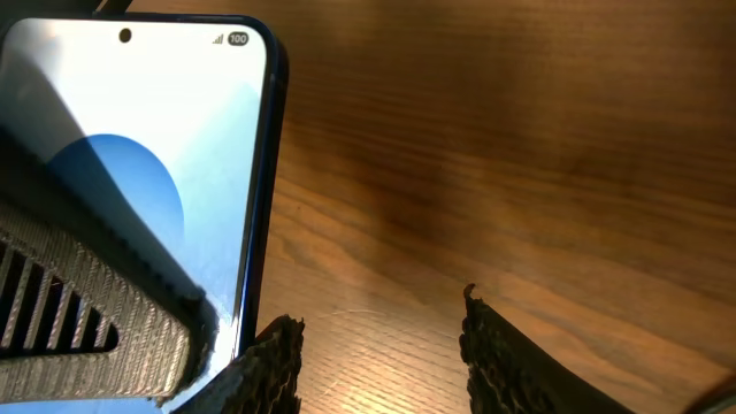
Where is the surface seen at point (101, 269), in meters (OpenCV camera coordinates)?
(-0.051, 0.012, 0.071)

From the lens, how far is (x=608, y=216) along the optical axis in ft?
0.592

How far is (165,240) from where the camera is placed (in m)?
0.083

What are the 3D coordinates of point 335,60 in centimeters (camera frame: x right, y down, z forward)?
(-2.0, -9.8, 25.2)

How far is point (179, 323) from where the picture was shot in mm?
72

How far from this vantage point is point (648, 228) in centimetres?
17.4

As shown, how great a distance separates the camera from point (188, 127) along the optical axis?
8.6cm

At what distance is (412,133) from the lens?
0.224 metres

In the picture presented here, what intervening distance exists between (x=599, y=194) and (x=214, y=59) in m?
0.182

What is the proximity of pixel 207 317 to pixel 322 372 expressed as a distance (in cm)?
16.4

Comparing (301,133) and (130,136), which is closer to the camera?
(130,136)

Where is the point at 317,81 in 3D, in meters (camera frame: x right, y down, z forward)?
(-0.032, -0.085, 0.254)

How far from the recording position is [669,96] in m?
0.179

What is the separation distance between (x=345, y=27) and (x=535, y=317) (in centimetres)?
21.3

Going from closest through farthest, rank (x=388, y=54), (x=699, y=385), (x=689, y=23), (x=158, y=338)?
1. (x=158, y=338)
2. (x=699, y=385)
3. (x=689, y=23)
4. (x=388, y=54)

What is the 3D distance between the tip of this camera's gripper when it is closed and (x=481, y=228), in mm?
126

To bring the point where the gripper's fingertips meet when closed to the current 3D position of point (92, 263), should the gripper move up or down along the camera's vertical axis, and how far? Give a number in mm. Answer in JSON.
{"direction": "up", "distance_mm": 24}

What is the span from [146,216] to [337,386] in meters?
0.172

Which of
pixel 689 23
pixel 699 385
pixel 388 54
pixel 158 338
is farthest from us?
pixel 388 54

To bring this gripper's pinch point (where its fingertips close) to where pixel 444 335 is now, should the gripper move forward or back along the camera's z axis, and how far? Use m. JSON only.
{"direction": "forward", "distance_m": 0.106}

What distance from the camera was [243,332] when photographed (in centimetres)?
7.9

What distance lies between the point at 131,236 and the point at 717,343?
0.223m

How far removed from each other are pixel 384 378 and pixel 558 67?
0.195m

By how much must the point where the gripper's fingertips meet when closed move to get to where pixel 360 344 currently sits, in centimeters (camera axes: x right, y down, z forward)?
(-0.2, 4.6, 12.2)

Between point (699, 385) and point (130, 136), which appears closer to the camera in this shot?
point (130, 136)

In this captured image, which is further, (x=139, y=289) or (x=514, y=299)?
(x=514, y=299)

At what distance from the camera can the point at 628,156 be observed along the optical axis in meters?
0.181
